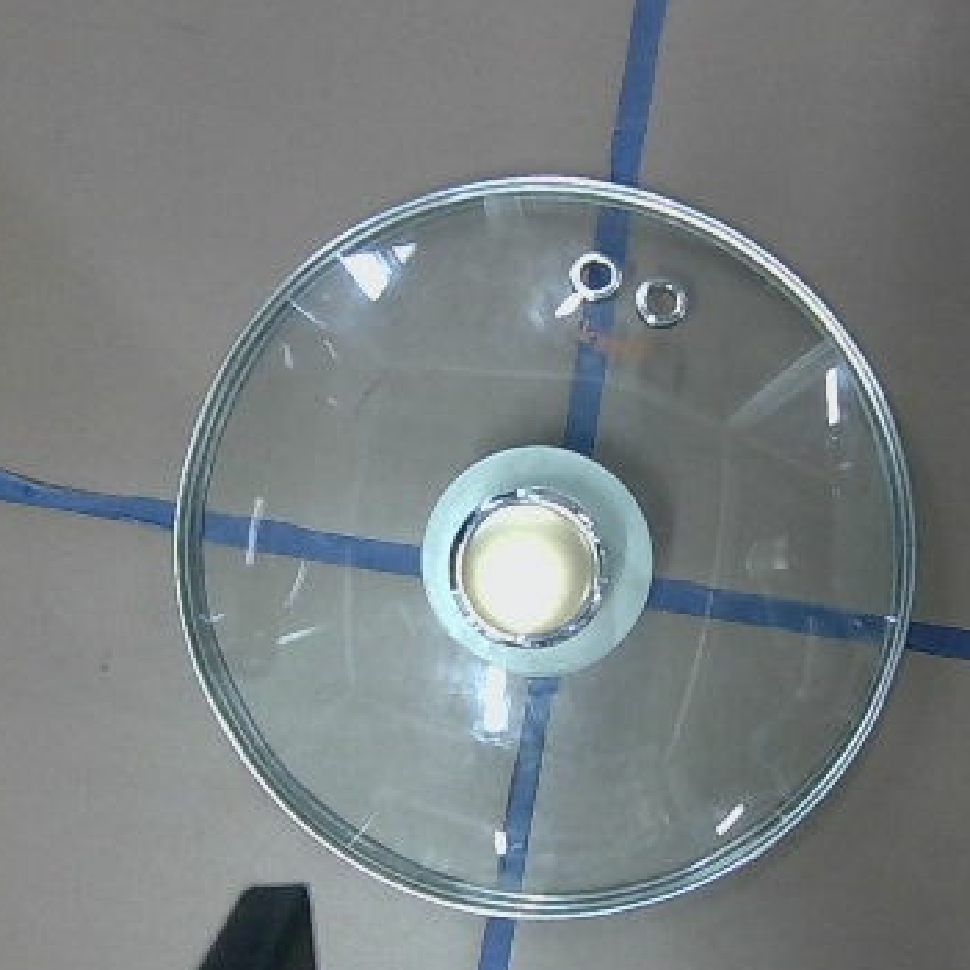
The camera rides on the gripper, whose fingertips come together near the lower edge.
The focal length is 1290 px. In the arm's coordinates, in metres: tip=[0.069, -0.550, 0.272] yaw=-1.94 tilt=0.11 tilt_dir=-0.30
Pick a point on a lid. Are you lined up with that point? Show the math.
Lid: at (545, 515)
Going straight down, the gripper lands at: (664, 649)
Offset right in the picture: about -0.033 m
Offset up in the picture: about 0.045 m
Picture right, in the arm's axes = (cos(yaw), sin(yaw)) = (cos(-1.94), sin(-1.94)) = (-0.361, -0.933)
Picture up, in the arm's axes = (-sin(yaw), cos(yaw)) = (0.933, -0.361)
Move = offset right * picture right + offset up * picture up = -0.033 * (-0.361, -0.933) + 0.045 * (0.933, -0.361) = (0.054, 0.015) m
Target = tip + move = (0.069, -0.550) + (0.054, 0.015) = (0.123, -0.535) m
Distance to move = sqrt(0.054^2 + 0.015^2) = 0.056 m
Lined up (within 0.02 m)? 0.056 >= 0.02, so no
